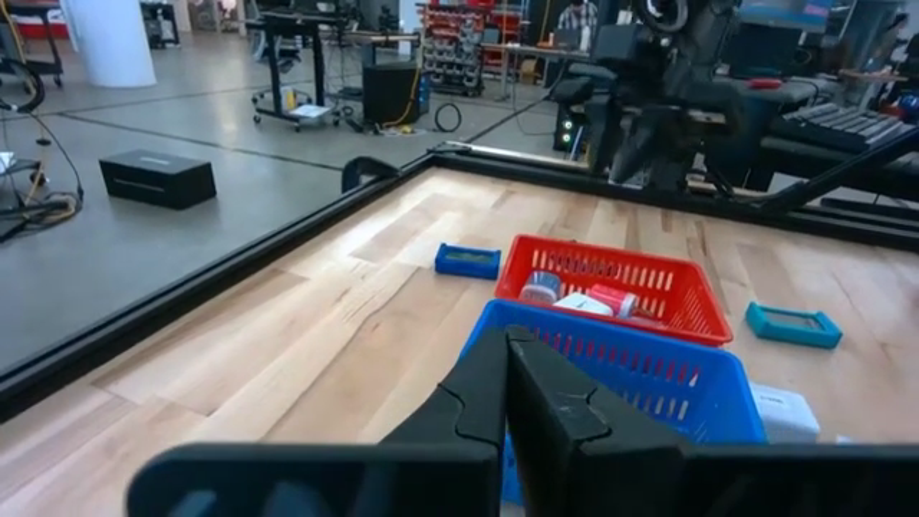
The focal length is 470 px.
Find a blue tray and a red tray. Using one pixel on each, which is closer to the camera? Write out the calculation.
Blue tray: at (678, 378), depth: about 28.7 cm
Red tray: at (668, 285), depth: about 38.4 cm
Depths: 28.7 < 38.4
Closer to the camera: blue tray
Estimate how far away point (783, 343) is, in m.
0.387
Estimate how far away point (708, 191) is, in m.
0.686
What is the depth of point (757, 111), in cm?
85.7
